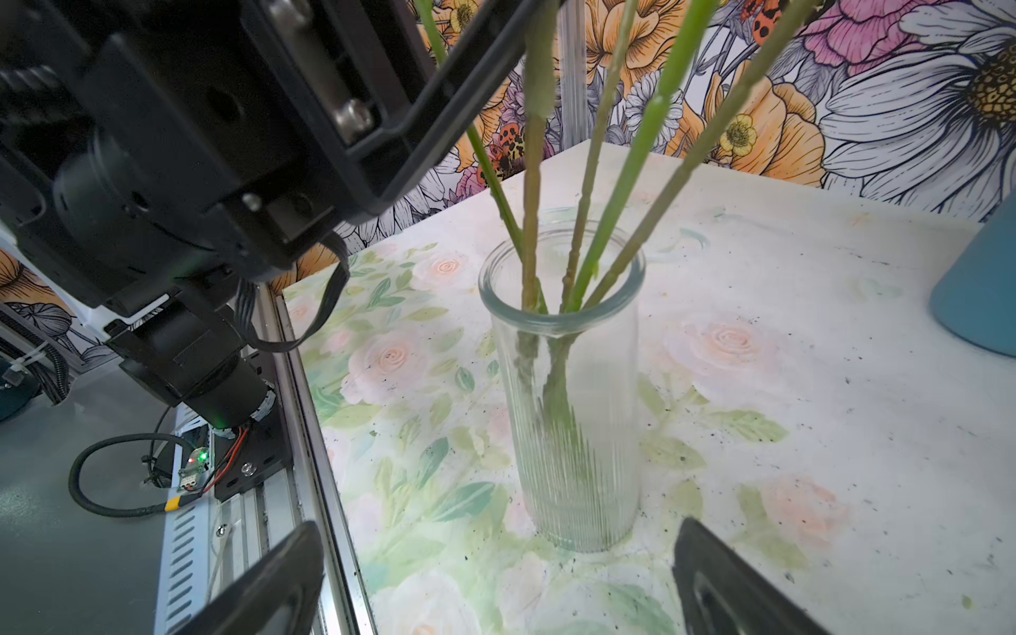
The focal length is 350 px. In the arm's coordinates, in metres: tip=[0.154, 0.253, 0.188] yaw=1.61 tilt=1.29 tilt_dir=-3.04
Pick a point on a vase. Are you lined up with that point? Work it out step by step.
Vase: pixel (567, 411)
Spot straight below the gripper: below the picture
Offset right in the picture ≈ 0.025 m
Offset up in the picture ≈ 0.062 m
Picture right, in the arm's axes = (cos(yaw), sin(yaw)) = (cos(1.61), sin(1.61)) = (-0.039, 0.999)
Picture up, in the arm's axes = (-sin(yaw), cos(yaw)) = (-0.999, -0.039)
Move = offset right × picture right + offset up × picture up = 0.025 × (-0.039, 0.999) + 0.062 × (-0.999, -0.039) = (-0.063, 0.023) m
Goal = tip + move = (0.154, 0.253) + (-0.063, 0.023) = (0.091, 0.276) m
Distance to move = √((-0.063)² + 0.023²) = 0.067 m
Lined up (within 0.02 m)? 0.067 ≥ 0.02, so no
